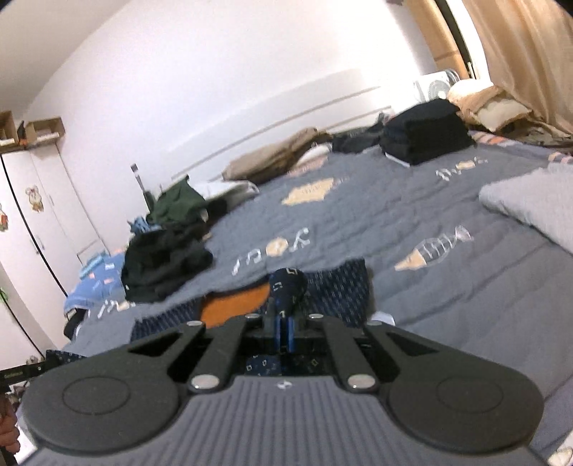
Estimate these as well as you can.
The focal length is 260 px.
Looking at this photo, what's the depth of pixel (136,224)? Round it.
99 cm
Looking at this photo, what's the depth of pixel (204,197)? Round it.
117 cm
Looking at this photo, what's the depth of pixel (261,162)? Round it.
148 cm
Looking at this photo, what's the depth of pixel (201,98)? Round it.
171 cm
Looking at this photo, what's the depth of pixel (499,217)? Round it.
33 cm
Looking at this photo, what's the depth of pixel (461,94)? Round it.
110 cm
